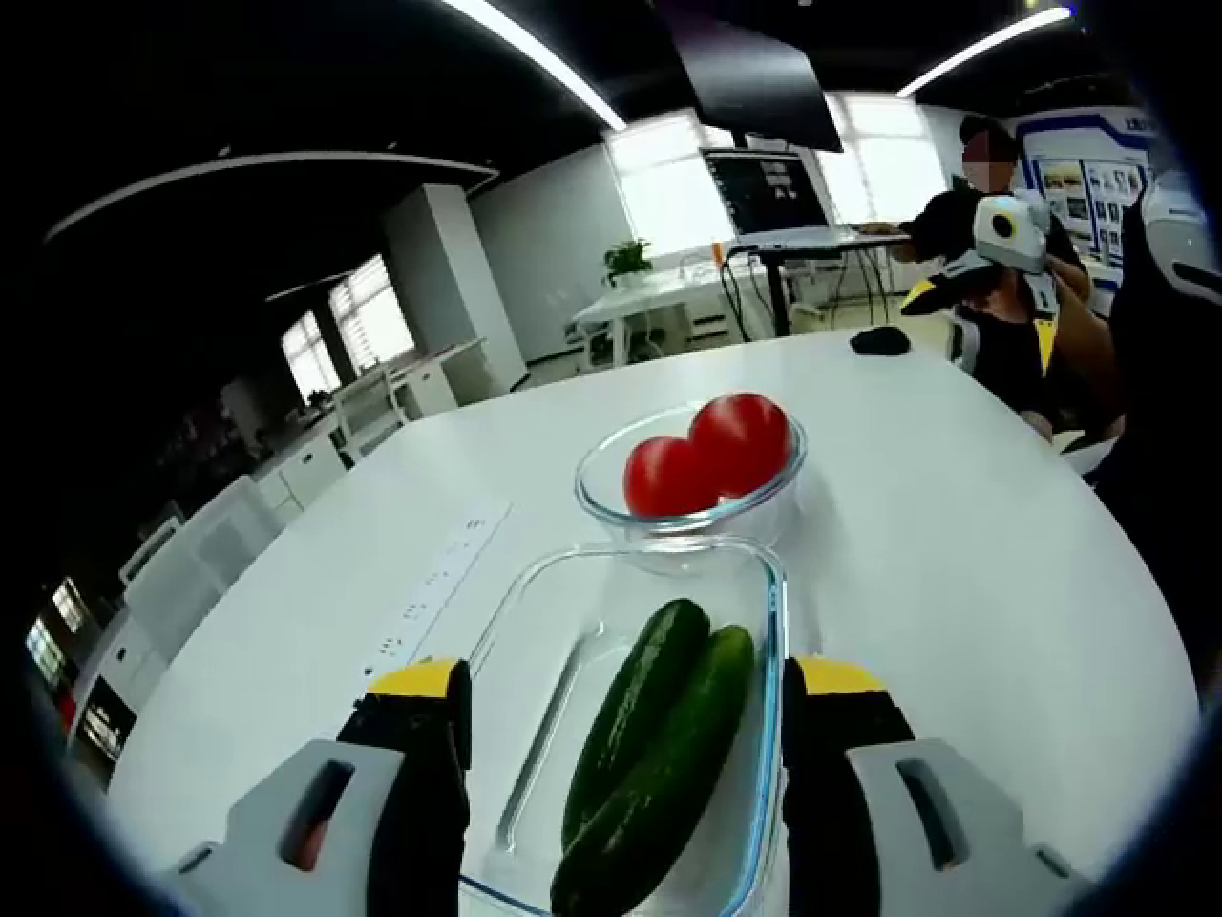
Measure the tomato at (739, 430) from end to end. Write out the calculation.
Real span: about 5.6 cm
Opposite edges: (720, 398), (768, 481)
Span in the image = sqrt((768 - 720)^2 + (481 - 398)^2) = 96 px
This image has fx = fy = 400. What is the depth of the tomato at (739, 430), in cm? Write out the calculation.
Distance from the camera = focal length * real span / span in the image = 400 * 5.6 / 96 = 23.3 cm
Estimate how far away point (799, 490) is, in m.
0.307
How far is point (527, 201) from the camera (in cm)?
399.4
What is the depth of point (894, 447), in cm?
30.7
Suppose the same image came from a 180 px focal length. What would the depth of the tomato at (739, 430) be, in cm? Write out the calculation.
Distance from the camera = focal length * real span / span in the image = 180 * 5.6 / 96 = 10.5 cm
